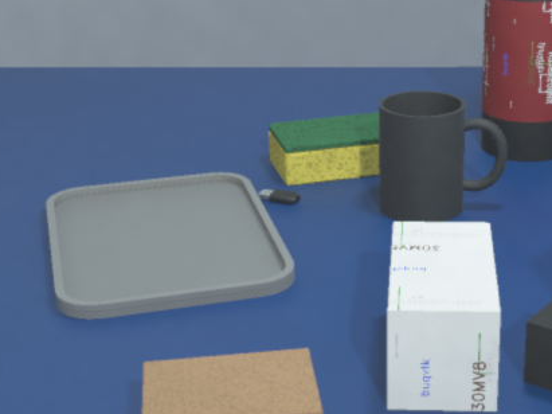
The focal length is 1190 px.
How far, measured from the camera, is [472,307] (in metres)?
0.710

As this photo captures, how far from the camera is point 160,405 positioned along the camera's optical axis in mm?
658

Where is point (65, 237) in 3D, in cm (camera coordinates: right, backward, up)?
(-17.3, -99.8, -2.5)

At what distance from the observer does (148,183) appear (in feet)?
3.560

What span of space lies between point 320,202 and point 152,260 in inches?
6.99

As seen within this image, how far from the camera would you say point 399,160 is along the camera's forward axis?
0.988 metres

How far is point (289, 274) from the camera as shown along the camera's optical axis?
0.901 m

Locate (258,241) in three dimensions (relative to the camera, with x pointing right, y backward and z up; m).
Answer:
(-0.014, -0.976, -0.028)

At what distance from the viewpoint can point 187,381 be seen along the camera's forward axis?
680mm

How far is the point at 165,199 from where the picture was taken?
1.066 metres

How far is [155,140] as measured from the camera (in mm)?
1222

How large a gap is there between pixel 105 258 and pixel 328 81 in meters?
0.516
